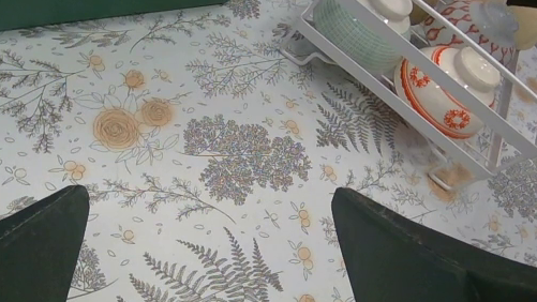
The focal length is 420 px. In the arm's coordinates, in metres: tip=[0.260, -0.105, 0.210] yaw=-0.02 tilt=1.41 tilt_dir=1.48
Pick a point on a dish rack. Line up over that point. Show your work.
Dish rack: at (444, 147)
Spot straight below the gripper: (115, 290)
Offset right in the image ≈ 0.307 m
Offset up in the image ≈ 0.153 m
Image right, in the arm's axes = (cos(yaw), sin(yaw)) = (cos(-0.02), sin(-0.02)) = (1.000, -0.020)
Image up, in the arm's axes = (-sin(yaw), cos(yaw)) = (0.020, 1.000)
Move = offset right * image right + offset up * image up = 0.307 * (1.000, -0.020) + 0.153 * (0.020, 1.000) = (0.310, 0.147) m
Goal = tip + move = (0.260, -0.105) + (0.310, 0.147) = (0.570, 0.042) m
Distance to move = sqrt(0.310^2 + 0.147^2) = 0.343 m
Already lined up (within 0.02 m)? 0.343 >= 0.02, so no
